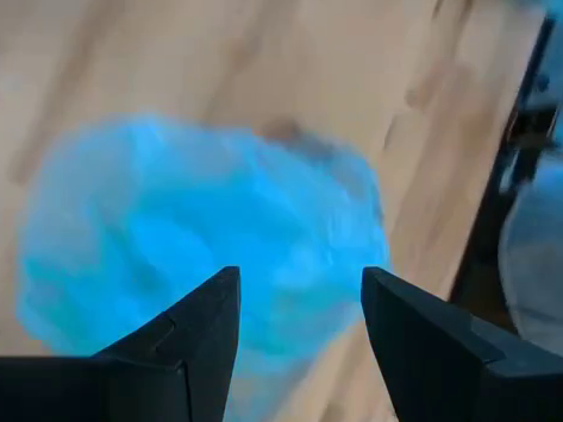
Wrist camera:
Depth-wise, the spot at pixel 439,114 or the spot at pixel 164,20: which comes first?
That's the spot at pixel 164,20.
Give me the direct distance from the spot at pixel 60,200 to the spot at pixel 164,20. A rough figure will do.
Approximately 7 inches.
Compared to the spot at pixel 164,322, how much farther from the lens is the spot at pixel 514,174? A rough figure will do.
Around 16 inches, I think.
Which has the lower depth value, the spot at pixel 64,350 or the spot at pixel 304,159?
the spot at pixel 64,350
